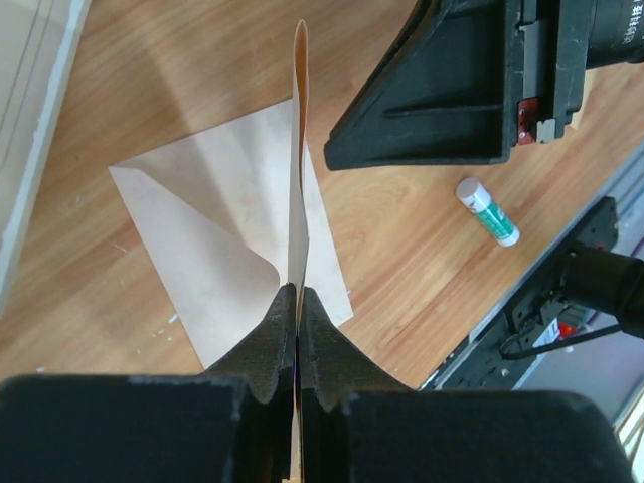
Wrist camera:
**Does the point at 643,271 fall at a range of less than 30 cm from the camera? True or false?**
false

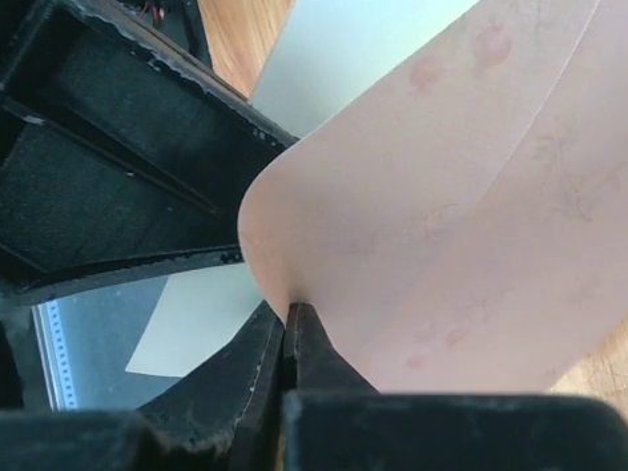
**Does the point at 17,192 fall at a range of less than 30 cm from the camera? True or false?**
true

